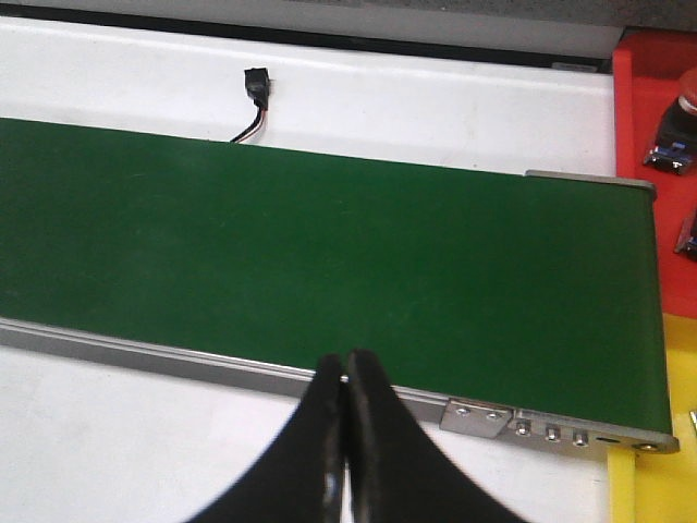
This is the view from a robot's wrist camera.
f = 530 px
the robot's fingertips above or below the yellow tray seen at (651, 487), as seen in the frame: Above.
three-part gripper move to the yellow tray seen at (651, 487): 0.18 m right, then 0.17 m down, then 0.15 m forward.
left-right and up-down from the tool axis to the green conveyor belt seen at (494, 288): 0.08 m right, then 0.06 m down.
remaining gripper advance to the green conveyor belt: 0.18 m.
